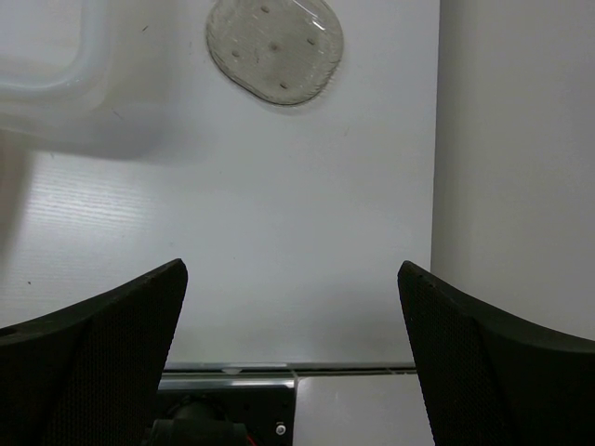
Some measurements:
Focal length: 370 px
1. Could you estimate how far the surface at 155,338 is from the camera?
11.9 cm.
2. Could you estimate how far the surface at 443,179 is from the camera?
45.9 cm.
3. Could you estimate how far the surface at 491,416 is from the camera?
7.4 cm.
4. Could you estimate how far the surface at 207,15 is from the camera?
39.6 cm.
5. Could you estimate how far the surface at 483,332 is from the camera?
7.7 cm.
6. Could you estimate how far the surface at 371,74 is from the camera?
44.0 cm.
